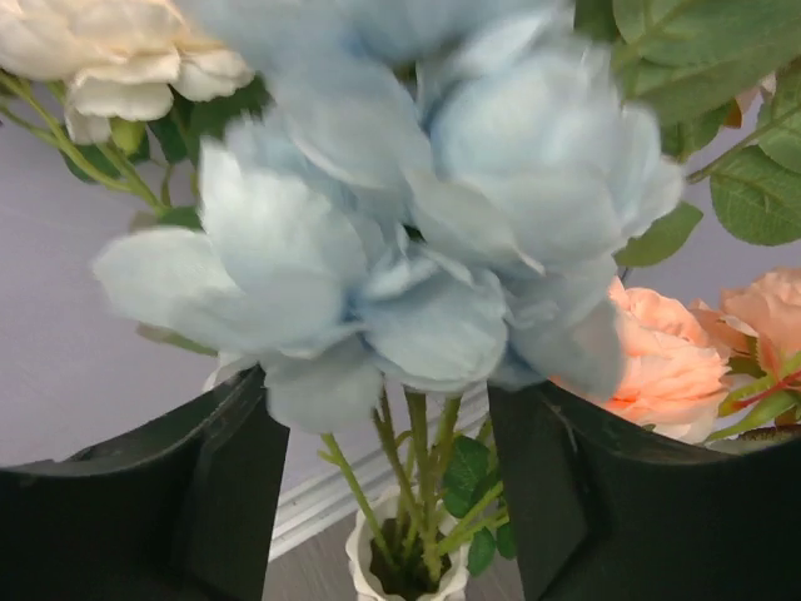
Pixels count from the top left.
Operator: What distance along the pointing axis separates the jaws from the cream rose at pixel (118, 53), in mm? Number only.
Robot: 54
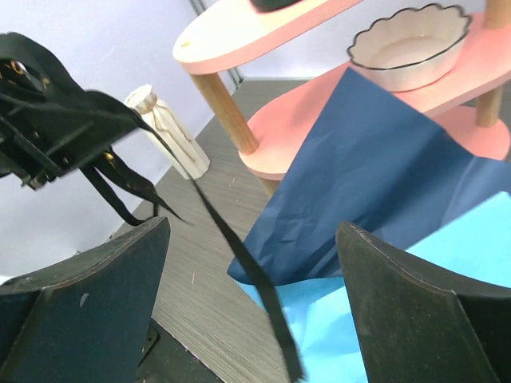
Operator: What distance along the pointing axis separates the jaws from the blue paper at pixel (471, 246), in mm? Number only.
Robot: 52
